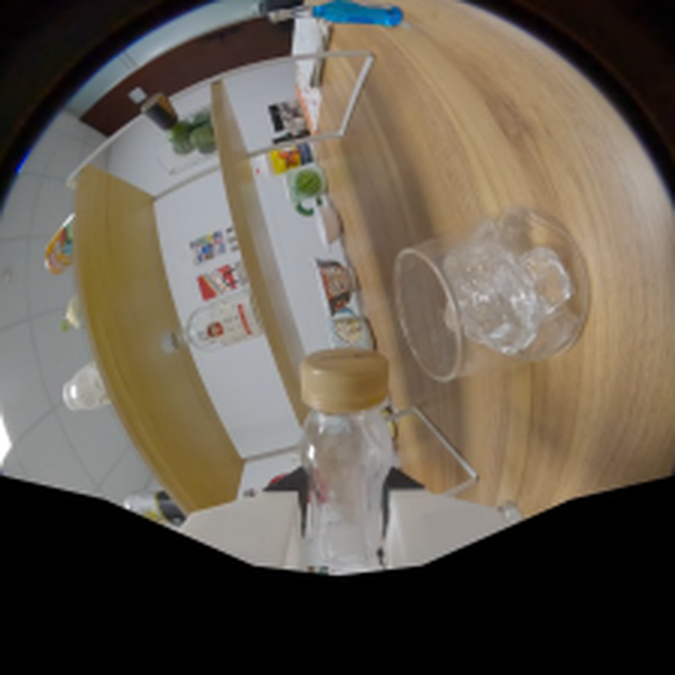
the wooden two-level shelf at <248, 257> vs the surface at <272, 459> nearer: wooden two-level shelf at <248, 257>
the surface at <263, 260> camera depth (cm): 18.7
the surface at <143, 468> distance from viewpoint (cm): 149.9
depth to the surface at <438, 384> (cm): 31.2
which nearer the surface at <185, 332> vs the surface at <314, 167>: surface at <185, 332>
